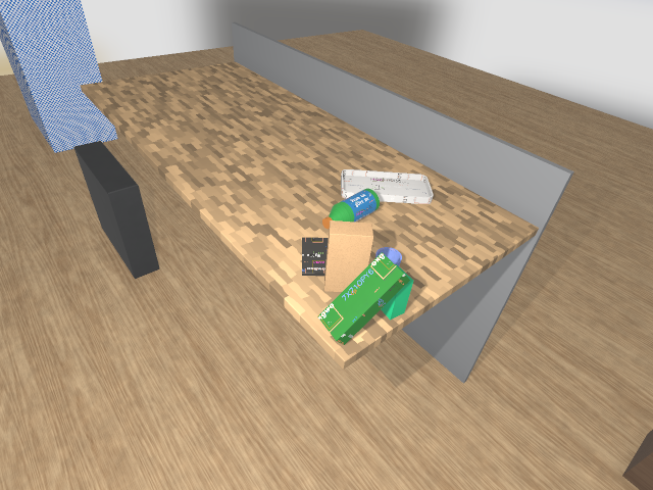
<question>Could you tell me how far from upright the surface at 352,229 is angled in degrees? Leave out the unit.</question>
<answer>90</answer>
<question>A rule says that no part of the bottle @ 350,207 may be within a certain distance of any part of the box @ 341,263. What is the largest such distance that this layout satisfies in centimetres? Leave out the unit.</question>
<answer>15.6</answer>
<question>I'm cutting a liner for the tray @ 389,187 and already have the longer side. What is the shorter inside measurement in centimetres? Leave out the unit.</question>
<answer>13.1</answer>
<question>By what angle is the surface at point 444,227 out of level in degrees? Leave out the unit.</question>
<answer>0</answer>
